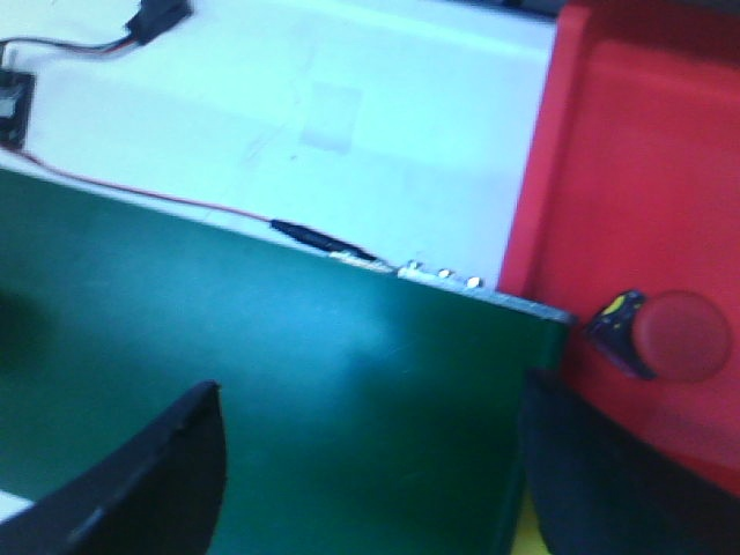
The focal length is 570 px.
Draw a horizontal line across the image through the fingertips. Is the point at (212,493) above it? no
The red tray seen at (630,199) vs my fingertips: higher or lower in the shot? higher
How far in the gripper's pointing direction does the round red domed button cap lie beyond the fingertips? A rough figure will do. about 112 mm
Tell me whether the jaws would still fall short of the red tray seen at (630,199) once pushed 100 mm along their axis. yes
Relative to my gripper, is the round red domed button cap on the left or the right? right
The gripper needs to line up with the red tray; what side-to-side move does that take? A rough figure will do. 140 mm to the right
